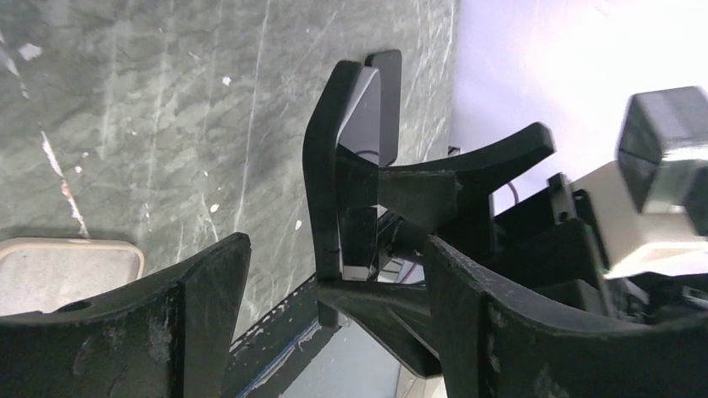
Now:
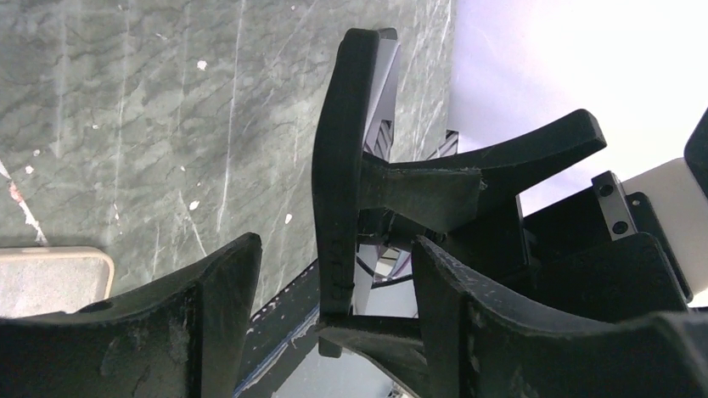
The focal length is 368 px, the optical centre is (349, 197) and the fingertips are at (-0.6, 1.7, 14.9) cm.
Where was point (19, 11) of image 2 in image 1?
[80, 34]
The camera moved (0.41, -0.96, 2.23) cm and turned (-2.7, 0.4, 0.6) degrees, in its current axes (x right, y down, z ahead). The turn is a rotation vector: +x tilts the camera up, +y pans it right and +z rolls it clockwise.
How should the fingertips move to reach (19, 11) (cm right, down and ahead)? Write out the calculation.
Same point in image 1: (80, 34)
Lens distortion: small
With the camera's turn undone = (80, 34) rotated by (2.7, -0.4, -0.6) degrees = (68, 15)
Parallax in x = 68 - 19 = 49 px
Pixels from centre = 68 - 349 = -281 px
Depth = (focal length * move right - pixels from centre * move ahead) / parallax = (368 * 0.41 - (-281) * 2.23) / 49 = (150.88 - (-626.63)) / 49 = 777.51 / 49 = 15.9 cm
Right of the camera ~ -14.4 cm
Down from the camera ~ -8.1 cm
From the fingertips = (right, down, depth) - fingertips = (-14.4, -8.1, 15.9) - (-0.6, 1.7, 14.9) = (-13.8, -9.8, 1.0) cm
Would the fingertips close on that exact spot? no
